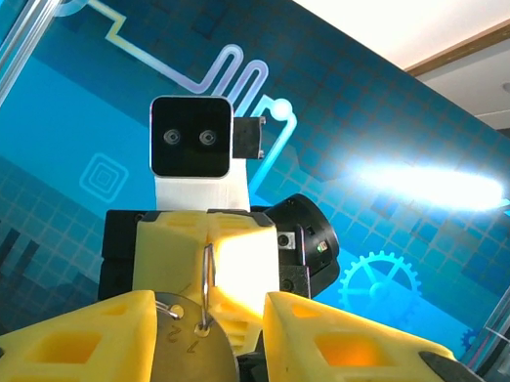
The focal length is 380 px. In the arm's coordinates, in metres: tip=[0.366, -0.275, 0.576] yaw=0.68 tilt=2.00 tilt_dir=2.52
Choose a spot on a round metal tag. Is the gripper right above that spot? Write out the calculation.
Round metal tag: pixel (186, 359)
Spot straight below the gripper: (169, 378)
Offset right in the image ≈ 0.002 m
Offset up in the image ≈ 0.005 m
Image right, in the arm's axes = (cos(yaw), sin(yaw)) = (cos(0.68), sin(0.68)) = (0.778, 0.629)
Image up, in the arm's axes = (-sin(yaw), cos(yaw)) = (-0.629, 0.778)
Move = offset right × image right + offset up × image up = 0.002 × (0.778, 0.629) + 0.005 × (-0.629, 0.778) = (-0.002, 0.005) m
New position = tip + move = (0.366, -0.275) + (-0.002, 0.005) = (0.364, -0.270) m
Distance to move = √((-0.002)² + 0.005²) = 0.005 m
Lined up (within 0.02 m)? 0.005 < 0.02, so yes
